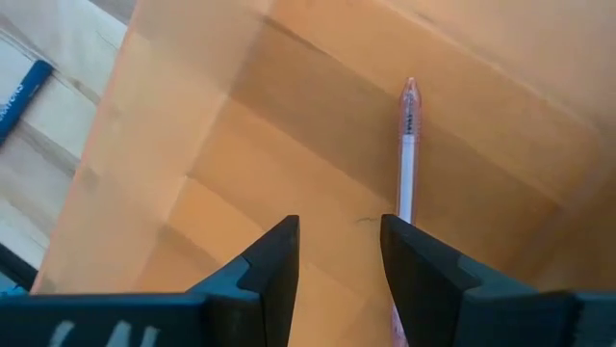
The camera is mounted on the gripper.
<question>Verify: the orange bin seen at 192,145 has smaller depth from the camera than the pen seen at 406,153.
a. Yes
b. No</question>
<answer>b</answer>
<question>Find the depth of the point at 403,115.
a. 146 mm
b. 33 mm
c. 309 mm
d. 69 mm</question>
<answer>a</answer>
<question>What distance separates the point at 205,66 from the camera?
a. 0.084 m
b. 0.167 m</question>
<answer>b</answer>
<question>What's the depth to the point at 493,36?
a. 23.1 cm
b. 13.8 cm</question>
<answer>b</answer>
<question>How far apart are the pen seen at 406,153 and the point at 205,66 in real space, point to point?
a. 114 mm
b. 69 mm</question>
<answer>a</answer>
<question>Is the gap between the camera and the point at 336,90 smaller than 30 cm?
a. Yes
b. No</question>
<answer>a</answer>
